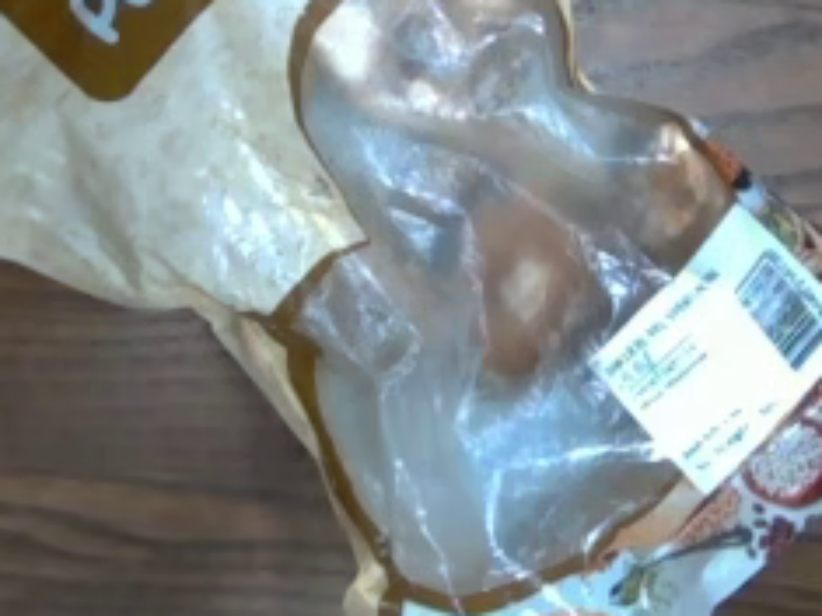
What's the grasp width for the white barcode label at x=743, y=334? 1.8 inches.
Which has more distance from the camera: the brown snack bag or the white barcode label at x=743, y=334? The white barcode label.
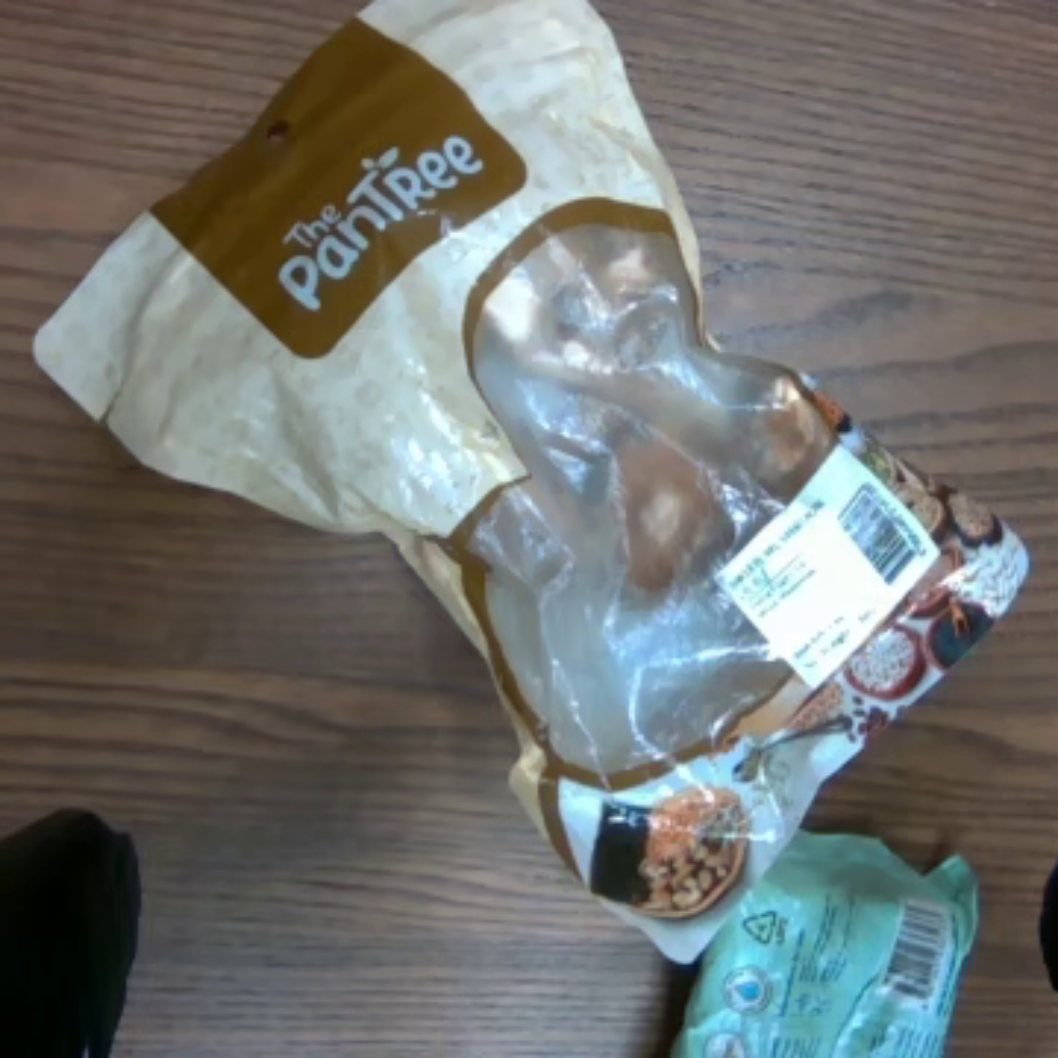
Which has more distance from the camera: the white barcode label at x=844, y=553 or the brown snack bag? The white barcode label.
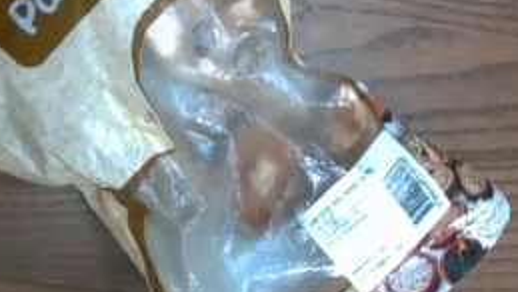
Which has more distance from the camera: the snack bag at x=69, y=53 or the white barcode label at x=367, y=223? The white barcode label.
